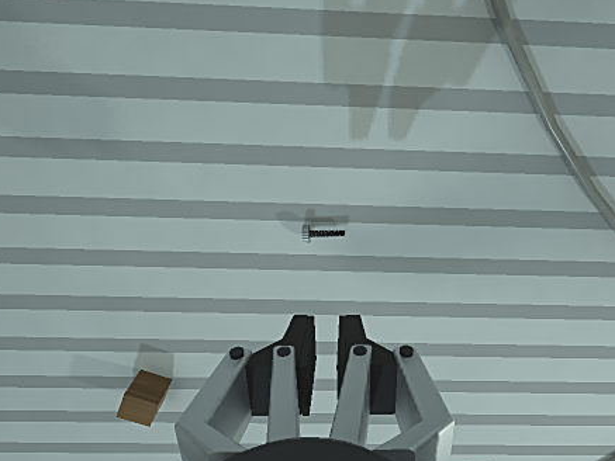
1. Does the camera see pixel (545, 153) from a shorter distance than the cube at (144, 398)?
Yes.
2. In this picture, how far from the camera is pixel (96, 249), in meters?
0.229 meters.
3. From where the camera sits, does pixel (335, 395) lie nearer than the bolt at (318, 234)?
No.
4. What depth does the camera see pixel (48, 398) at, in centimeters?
27.7 centimeters.
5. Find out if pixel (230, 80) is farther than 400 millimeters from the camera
No.
